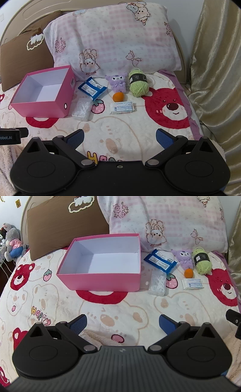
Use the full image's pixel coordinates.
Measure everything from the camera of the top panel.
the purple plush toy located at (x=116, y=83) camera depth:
469 millimeters
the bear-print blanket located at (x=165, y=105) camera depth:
421 millimeters
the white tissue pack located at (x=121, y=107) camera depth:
414 millimeters
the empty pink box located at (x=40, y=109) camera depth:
363 millimeters
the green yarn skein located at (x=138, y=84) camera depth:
425 millimeters
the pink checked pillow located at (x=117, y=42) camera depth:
462 millimeters
